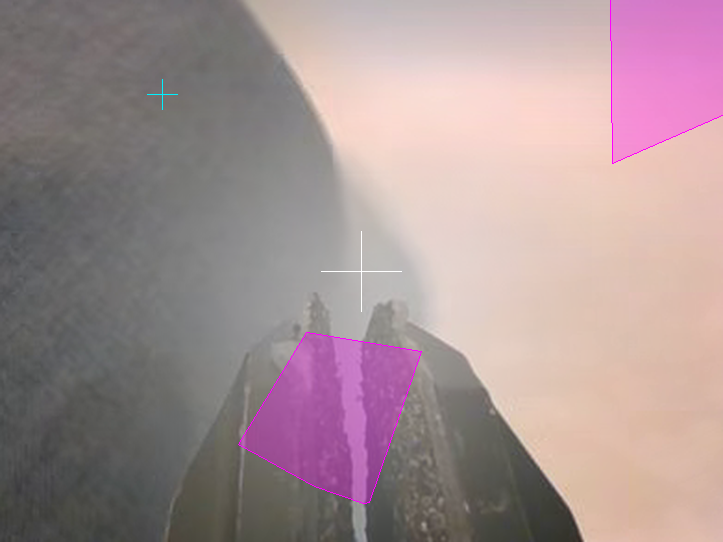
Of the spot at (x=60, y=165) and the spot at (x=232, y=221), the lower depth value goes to the spot at (x=60, y=165).
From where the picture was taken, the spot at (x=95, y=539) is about 13.9 cm away.
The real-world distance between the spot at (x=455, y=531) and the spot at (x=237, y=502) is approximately 2.1 cm.
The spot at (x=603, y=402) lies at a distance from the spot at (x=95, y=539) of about 28.4 cm.
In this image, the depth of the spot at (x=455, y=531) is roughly 7.2 cm.
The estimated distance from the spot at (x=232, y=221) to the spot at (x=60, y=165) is 5.9 cm.
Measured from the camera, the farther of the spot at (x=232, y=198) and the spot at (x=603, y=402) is the spot at (x=603, y=402).
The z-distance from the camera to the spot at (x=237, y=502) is 7.4 cm.
